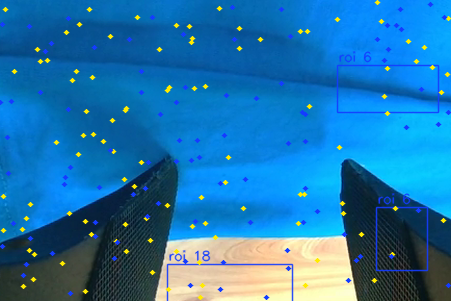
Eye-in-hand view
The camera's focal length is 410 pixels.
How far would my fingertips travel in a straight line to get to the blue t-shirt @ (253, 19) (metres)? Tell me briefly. My estimate: 0.057m.
